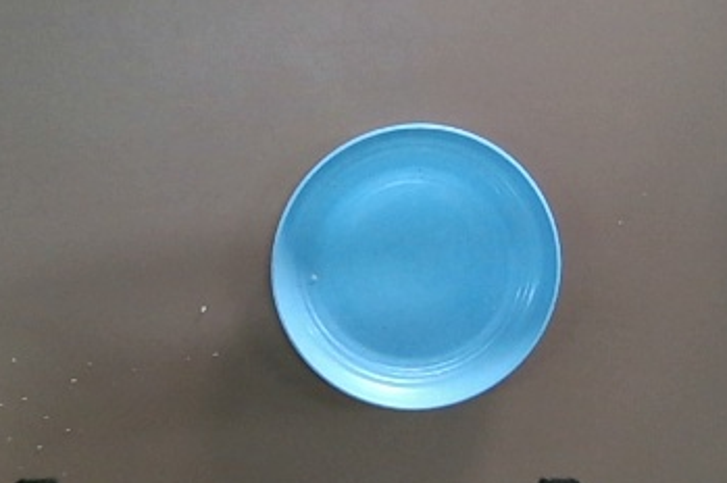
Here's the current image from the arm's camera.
### How wide must the gripper open to fit around the blue plate at [417, 263]?
[A] 17 inches
[B] 8 inches
[B]

